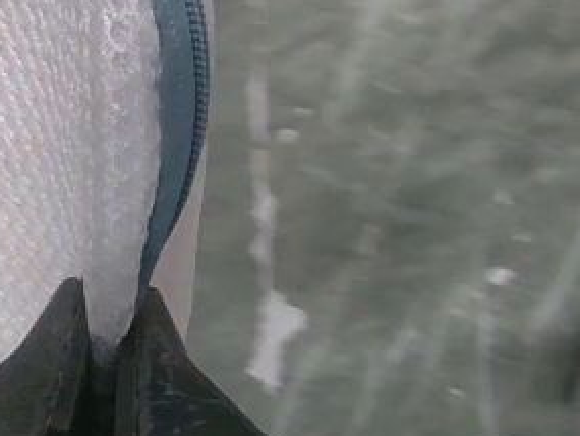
[request] Tell me how far into the scene the surface at x=357, y=194 sits, measured from the camera. Roughly is fine.
[reply] 291 mm
[request] Range to the surface at x=503, y=390? Roughly is fine.
[reply] 339 mm
[request] I need to know: is the surface at x=265, y=404 nearer the camera than the surface at x=5, y=31 is?
[reply] no
